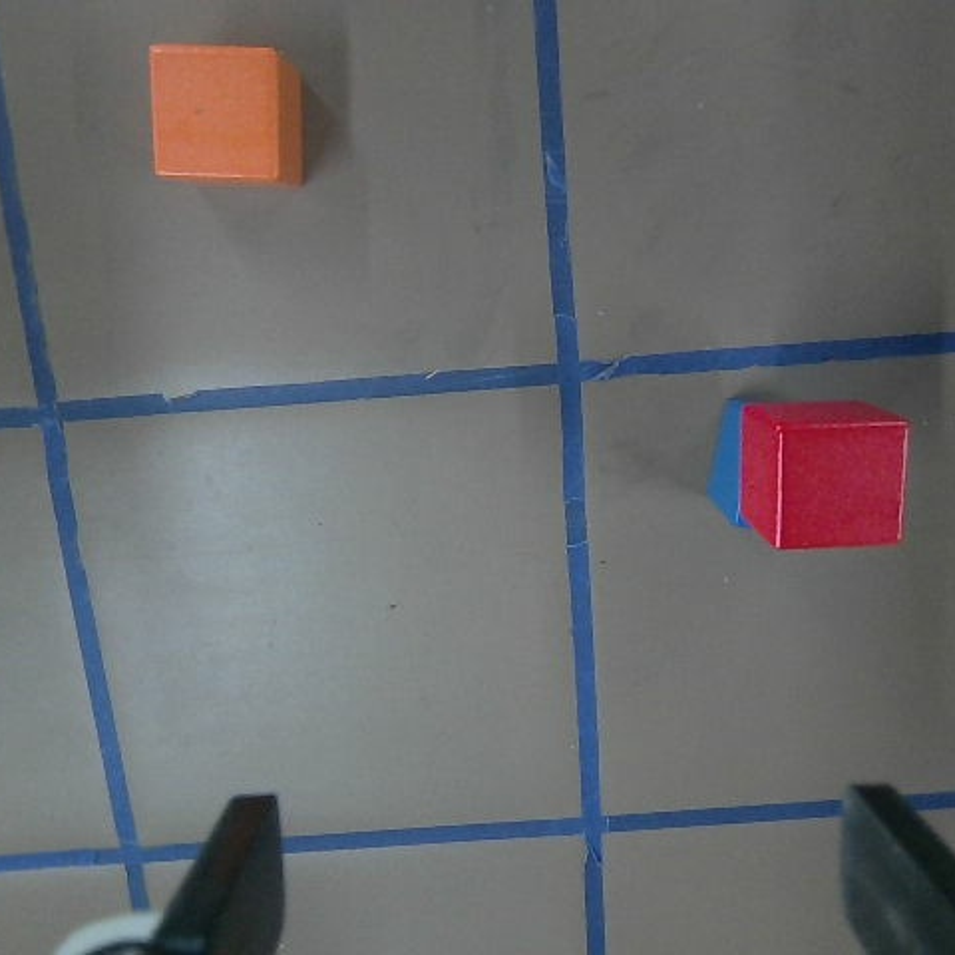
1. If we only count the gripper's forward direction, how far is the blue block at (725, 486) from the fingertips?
26.2 cm
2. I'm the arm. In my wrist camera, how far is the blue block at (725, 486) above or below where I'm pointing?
up by 2.5 cm
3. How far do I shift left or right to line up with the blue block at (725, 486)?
right by 9.4 cm
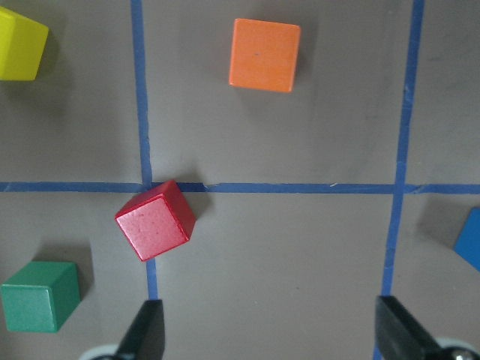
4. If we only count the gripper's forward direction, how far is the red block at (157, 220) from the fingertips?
14.0 cm
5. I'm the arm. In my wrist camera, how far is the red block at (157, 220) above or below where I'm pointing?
up by 0.7 cm
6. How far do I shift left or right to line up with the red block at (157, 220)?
left by 8.4 cm
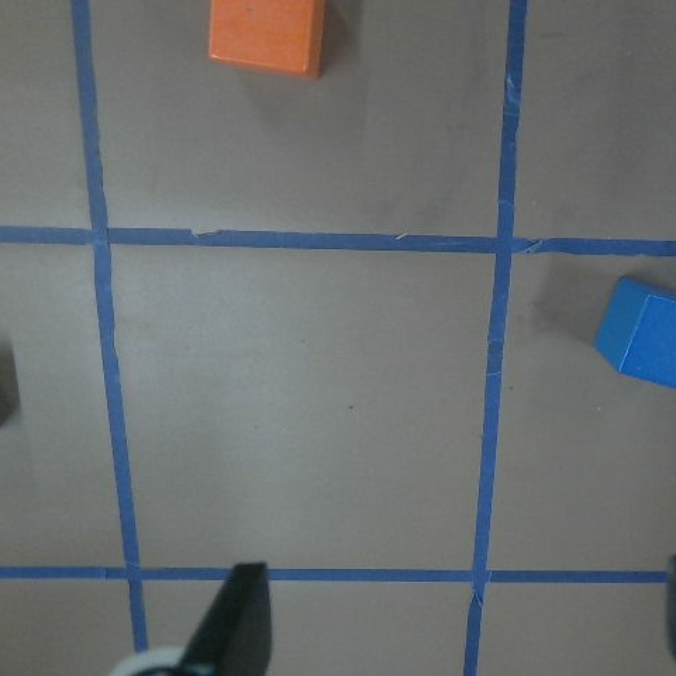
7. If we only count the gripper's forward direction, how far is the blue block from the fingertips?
21.5 cm
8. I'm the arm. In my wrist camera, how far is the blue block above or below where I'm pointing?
up by 3.5 cm
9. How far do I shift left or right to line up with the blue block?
right by 12.4 cm
